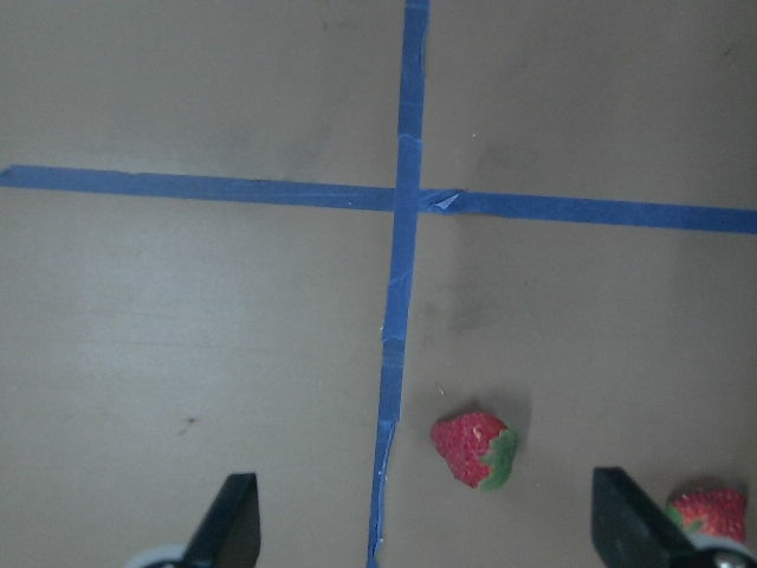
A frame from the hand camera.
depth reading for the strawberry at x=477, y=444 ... 23.1 centimetres
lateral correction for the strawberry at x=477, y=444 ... right
